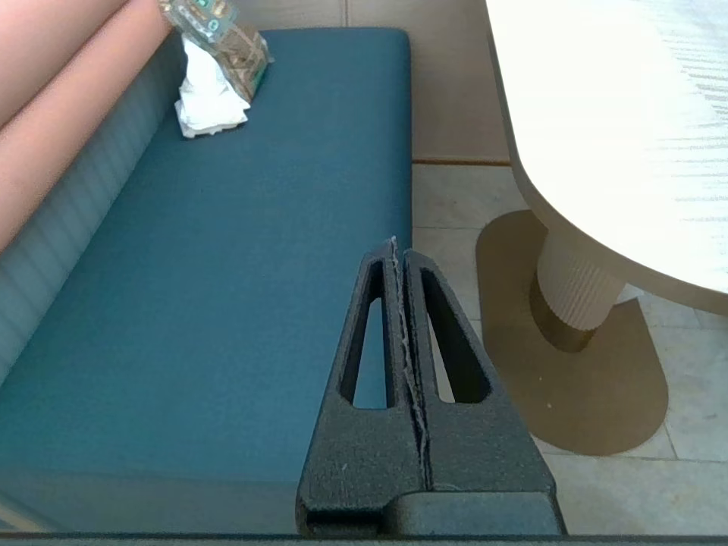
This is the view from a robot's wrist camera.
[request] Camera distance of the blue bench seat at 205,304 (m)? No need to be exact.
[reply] 0.68 m
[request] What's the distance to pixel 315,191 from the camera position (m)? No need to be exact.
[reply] 0.85 m
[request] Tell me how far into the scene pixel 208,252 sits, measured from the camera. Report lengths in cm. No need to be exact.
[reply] 75 cm
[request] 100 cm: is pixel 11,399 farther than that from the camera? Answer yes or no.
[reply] No
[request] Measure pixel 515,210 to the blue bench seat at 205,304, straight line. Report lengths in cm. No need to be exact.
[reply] 113 cm
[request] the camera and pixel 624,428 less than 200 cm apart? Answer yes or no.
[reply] Yes
